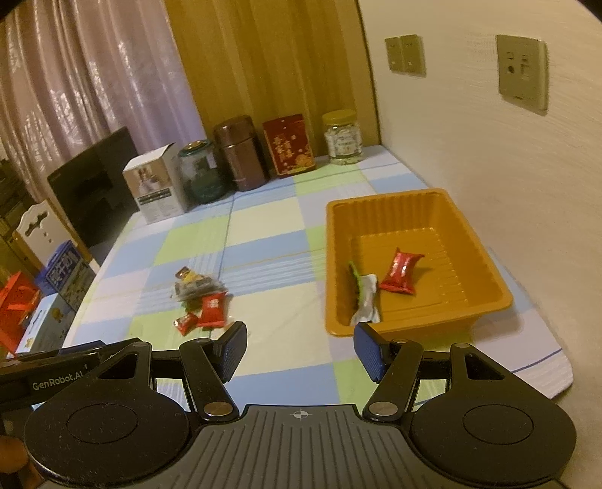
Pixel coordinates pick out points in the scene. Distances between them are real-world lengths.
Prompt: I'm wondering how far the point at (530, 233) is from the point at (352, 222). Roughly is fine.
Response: around 12 inches

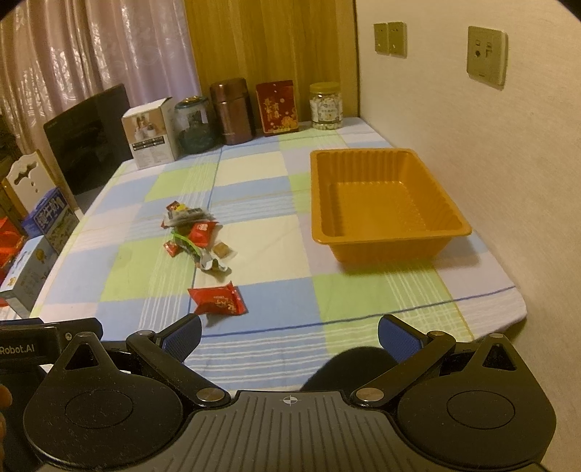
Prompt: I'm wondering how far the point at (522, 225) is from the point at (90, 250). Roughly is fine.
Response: around 31 inches

